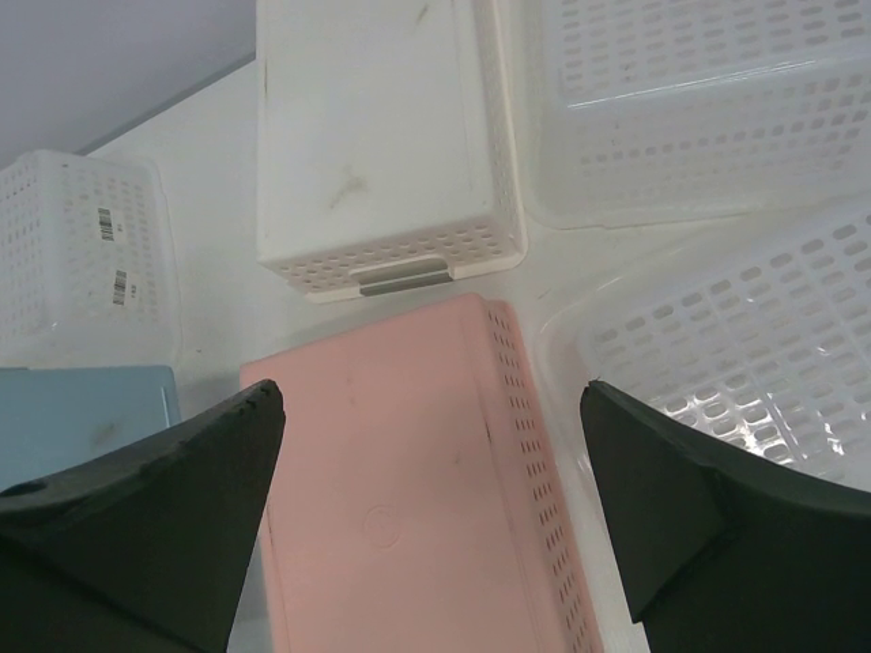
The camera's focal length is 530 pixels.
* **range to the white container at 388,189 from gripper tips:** 0.26 m
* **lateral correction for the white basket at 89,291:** Left by 0.31 m
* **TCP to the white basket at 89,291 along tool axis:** 0.24 m
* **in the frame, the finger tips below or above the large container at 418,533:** Above
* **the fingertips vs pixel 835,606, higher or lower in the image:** Higher
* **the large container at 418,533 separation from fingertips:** 0.20 m
